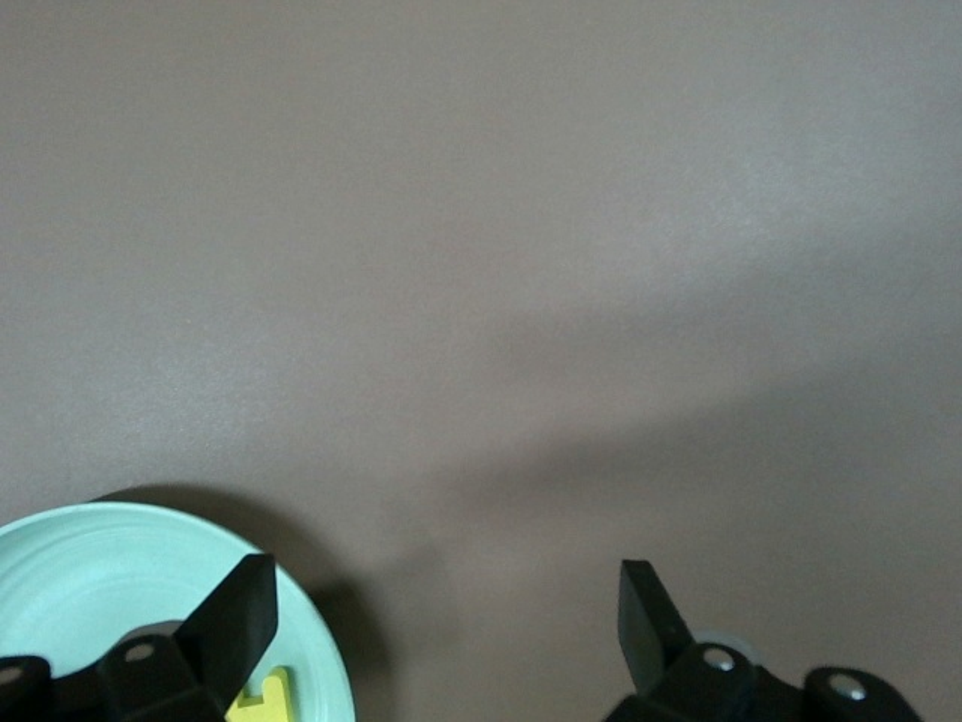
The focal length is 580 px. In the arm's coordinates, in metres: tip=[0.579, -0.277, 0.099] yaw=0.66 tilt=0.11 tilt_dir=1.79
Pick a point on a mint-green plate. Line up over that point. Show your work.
Mint-green plate: at (92, 572)
Where the gripper would land: (453, 504)
Error right in the picture ~ -0.162 m
Error up in the picture ~ -0.026 m
Picture right, in the arm's axes = (cos(yaw), sin(yaw)) = (cos(0.66), sin(0.66)) = (0.790, 0.613)
Picture up, in the arm's axes = (-sin(yaw), cos(yaw)) = (-0.613, 0.790)
Move = error right * picture right + error up * picture up = -0.162 * (0.790, 0.613) + (-0.026) * (-0.613, 0.790) = (-0.112, -0.120) m
Goal = tip + move = (0.579, -0.277) + (-0.112, -0.120) = (0.467, -0.397) m
Distance to move = sqrt((-0.112)**2 + (-0.120)**2) = 0.164 m
Already lined up (within 0.02 m)? 0.164 >= 0.02, so no
